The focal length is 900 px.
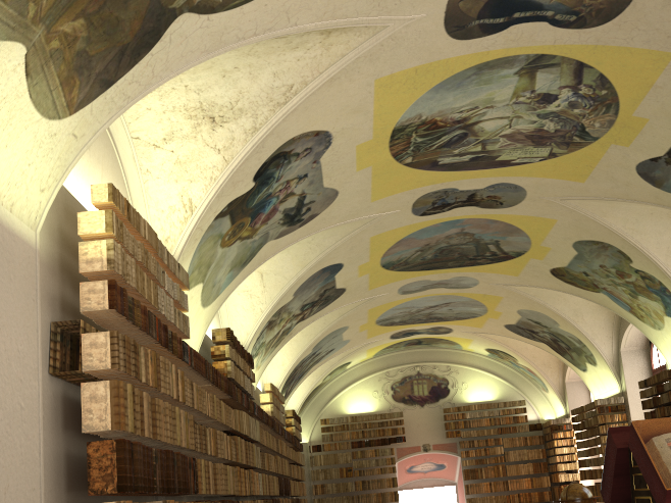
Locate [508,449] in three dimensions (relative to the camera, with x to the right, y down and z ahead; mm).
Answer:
(7154, 8181, 36836)

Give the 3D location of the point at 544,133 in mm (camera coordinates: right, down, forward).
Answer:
(3633, -2055, 15753)

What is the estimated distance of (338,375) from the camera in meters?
37.8

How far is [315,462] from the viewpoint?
118 feet

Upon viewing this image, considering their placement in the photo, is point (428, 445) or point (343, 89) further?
point (428, 445)

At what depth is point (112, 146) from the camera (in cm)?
1186

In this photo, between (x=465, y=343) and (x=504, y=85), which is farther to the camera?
(x=465, y=343)

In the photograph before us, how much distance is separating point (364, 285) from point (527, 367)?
14.1m

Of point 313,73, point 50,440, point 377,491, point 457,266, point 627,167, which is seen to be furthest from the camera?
point 377,491

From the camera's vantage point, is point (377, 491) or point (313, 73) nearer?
point (313, 73)

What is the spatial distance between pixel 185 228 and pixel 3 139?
5531 millimetres

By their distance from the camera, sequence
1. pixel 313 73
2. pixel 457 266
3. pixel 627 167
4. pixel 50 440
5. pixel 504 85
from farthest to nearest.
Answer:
pixel 457 266 > pixel 627 167 > pixel 504 85 > pixel 313 73 > pixel 50 440

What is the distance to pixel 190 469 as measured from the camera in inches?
449

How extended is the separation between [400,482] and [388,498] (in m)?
3.18

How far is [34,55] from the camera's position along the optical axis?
23.7 ft

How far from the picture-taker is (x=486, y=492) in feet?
117

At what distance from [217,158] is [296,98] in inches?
54.0

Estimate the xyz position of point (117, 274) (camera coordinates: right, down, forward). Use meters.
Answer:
(-2.11, 0.23, 8.86)

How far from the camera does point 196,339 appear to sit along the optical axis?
614 inches

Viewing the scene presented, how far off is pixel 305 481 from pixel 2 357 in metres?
28.7

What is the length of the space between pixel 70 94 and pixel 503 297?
844 inches

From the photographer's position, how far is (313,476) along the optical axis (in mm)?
35991

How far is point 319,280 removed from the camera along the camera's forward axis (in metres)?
21.4
